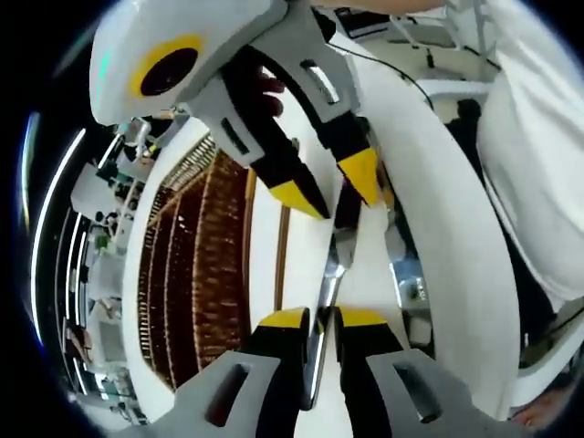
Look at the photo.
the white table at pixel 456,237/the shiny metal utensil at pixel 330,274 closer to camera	white table
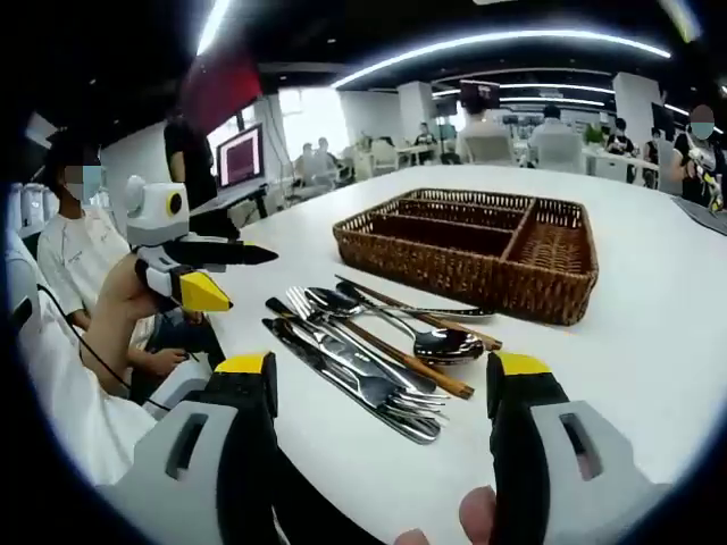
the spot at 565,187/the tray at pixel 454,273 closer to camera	tray at pixel 454,273
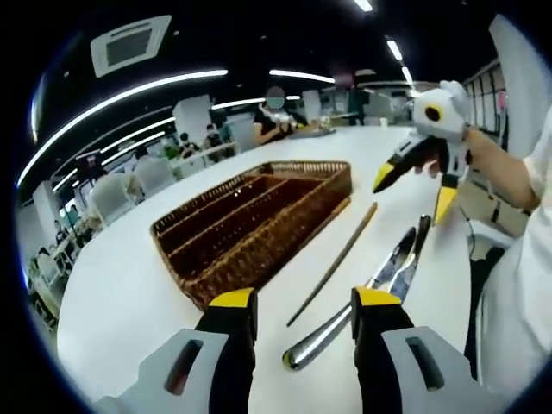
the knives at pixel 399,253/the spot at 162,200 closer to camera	knives at pixel 399,253
